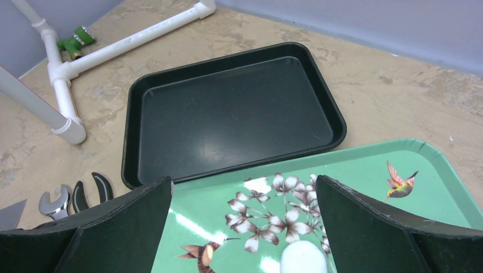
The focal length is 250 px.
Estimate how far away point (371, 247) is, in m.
0.084
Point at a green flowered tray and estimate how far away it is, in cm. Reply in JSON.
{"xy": [433, 188], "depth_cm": 31.8}
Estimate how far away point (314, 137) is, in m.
0.382
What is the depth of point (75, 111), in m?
0.462
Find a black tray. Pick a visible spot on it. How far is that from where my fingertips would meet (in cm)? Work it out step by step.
Where the fingertips would meet: pixel (242, 183), depth ≈ 14.8 cm
Black tray: pixel (228, 114), depth ≈ 42.8 cm
Ahead = object depth - fingertip depth = 42.8 - 14.8 = 28.0 cm
Right of the fingertips ≈ -2.9 cm
Down from the fingertips ≈ -7.1 cm
Straight-line distance = √(ahead² + right² + down²) = √(28.0² + (-2.9)² + (-7.1)²) = 29.0 cm
